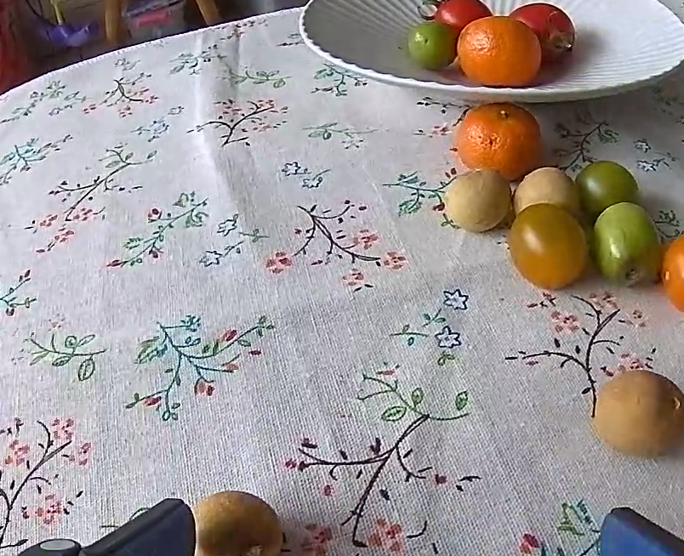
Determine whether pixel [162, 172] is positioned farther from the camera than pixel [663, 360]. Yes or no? yes
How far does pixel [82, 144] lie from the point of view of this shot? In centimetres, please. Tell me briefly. Pixel [82, 144] sits 34.3 centimeters from the camera.
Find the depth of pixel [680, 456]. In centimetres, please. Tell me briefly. In camera coordinates, pixel [680, 456] has a depth of 17.0 centimeters.
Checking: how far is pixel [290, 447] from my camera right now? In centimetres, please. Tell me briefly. Pixel [290, 447] lies at roughly 18.9 centimeters from the camera.
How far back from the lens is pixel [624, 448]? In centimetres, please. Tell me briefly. From the lens, pixel [624, 448] is about 16.6 centimeters away.
